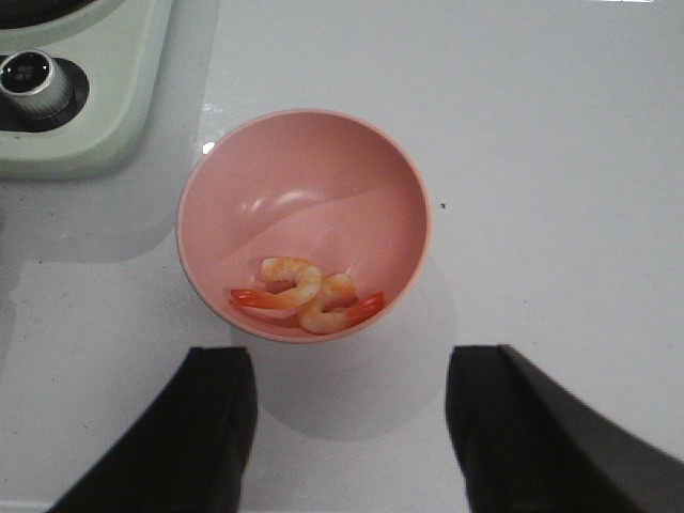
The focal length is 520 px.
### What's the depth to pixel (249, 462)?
~294 mm.

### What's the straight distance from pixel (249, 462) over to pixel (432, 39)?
~319 mm.

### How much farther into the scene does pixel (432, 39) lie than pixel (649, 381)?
~91 mm.

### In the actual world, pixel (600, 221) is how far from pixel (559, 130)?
~71 mm.

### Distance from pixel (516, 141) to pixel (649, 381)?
~172 mm.

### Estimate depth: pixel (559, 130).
~371 mm.

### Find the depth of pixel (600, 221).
~346 mm.

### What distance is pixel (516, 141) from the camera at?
~368 mm.

